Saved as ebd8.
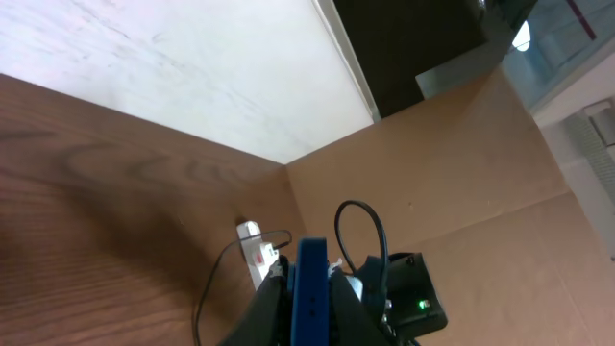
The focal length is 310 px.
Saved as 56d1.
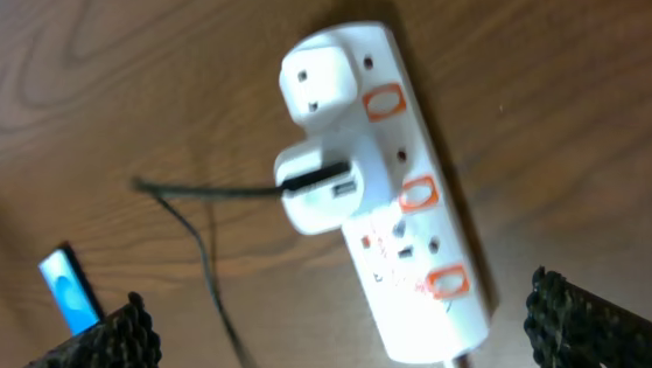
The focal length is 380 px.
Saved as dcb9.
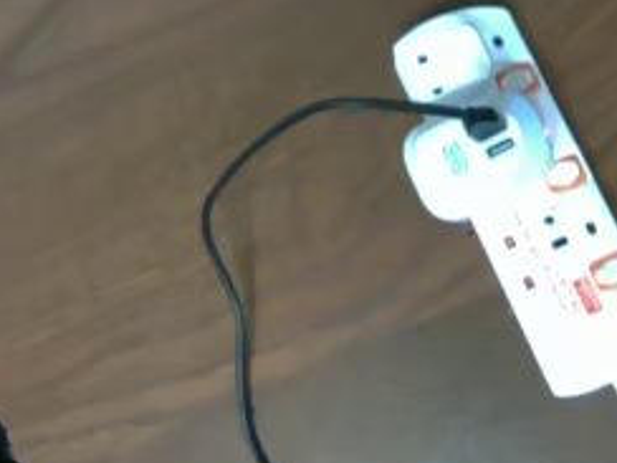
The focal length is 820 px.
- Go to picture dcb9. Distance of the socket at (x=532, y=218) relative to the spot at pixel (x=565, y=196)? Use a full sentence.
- The segment joining the spot at pixel (x=565, y=196) and the socket at (x=532, y=218) has a length of 20 millimetres.
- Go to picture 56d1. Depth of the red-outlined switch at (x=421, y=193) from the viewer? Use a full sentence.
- The red-outlined switch at (x=421, y=193) lies at roughly 213 millimetres from the camera.
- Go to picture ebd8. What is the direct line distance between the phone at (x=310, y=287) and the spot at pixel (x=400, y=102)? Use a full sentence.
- The phone at (x=310, y=287) and the spot at pixel (x=400, y=102) sit about 1010 millimetres from each other.
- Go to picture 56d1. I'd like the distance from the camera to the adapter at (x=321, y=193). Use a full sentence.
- The camera sees the adapter at (x=321, y=193) at a depth of 201 millimetres.
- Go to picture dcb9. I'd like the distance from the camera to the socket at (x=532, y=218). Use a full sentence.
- Along the camera's viewing axis, the socket at (x=532, y=218) is 406 millimetres out.
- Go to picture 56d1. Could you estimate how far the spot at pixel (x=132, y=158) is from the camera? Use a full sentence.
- Looking through the camera, the spot at pixel (x=132, y=158) is about 354 millimetres away.
